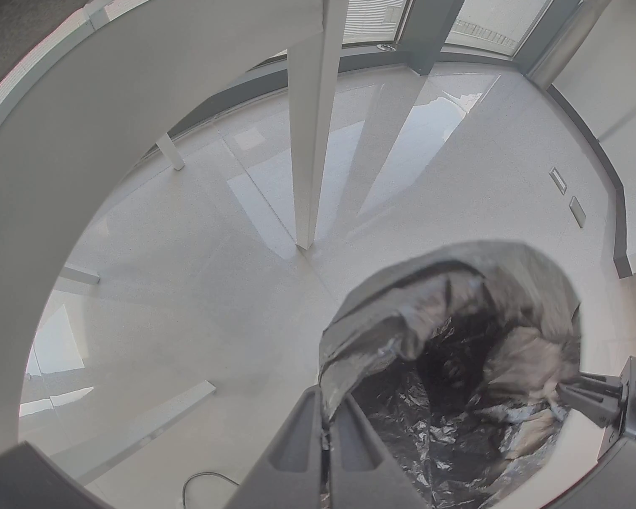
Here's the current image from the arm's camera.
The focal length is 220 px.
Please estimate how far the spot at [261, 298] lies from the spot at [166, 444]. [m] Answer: 0.361
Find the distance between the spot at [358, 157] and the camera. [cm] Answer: 49.9
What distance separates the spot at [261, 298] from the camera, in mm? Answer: 383
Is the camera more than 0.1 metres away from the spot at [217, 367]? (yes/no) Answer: Yes.
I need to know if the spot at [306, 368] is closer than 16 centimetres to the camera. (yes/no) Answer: No.
